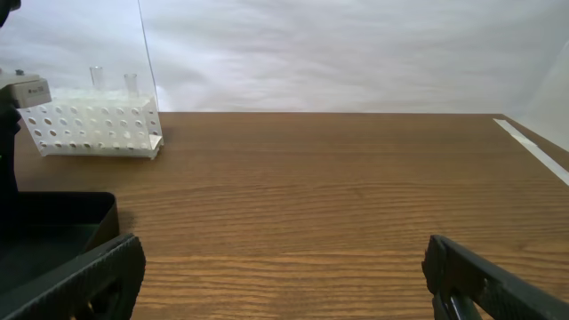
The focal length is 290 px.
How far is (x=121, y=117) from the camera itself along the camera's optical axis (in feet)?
1.381

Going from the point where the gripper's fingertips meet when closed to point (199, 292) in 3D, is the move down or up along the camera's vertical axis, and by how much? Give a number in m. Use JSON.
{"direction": "down", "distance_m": 0.091}

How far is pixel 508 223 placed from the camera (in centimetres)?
36.4

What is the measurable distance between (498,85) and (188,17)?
2.187ft

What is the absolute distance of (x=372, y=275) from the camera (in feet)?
0.958

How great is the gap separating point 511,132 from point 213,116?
0.618 metres

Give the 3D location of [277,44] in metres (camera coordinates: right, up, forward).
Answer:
(-0.014, 0.231, 0.560)

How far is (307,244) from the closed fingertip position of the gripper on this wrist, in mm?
234

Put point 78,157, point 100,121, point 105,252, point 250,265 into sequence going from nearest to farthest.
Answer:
1. point 105,252
2. point 250,265
3. point 100,121
4. point 78,157

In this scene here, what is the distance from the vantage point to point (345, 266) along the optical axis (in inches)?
11.82

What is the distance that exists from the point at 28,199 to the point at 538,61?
91.1 centimetres

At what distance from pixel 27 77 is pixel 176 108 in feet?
1.100

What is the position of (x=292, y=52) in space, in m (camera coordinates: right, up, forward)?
(0.014, 0.219, 0.570)

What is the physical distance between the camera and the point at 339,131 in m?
0.566

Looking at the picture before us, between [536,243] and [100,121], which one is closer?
[536,243]

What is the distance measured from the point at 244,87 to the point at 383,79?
0.965ft

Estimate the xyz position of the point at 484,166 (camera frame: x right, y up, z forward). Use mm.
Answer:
(332, -6, 477)

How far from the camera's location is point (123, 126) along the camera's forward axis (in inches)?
16.84

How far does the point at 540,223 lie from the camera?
366mm

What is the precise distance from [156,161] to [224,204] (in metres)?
0.155

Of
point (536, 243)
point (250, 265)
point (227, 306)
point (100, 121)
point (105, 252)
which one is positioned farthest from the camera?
point (100, 121)

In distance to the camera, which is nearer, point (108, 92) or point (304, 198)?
point (304, 198)

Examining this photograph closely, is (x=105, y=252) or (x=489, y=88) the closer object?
(x=105, y=252)

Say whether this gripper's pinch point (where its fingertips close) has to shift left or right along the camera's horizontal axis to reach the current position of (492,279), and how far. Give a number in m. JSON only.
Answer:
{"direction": "right", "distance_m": 0.049}

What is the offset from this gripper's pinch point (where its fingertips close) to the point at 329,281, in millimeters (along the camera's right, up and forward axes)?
(43, -87, 186)

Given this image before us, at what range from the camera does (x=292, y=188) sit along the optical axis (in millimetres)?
407

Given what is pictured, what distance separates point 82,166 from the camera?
431 millimetres
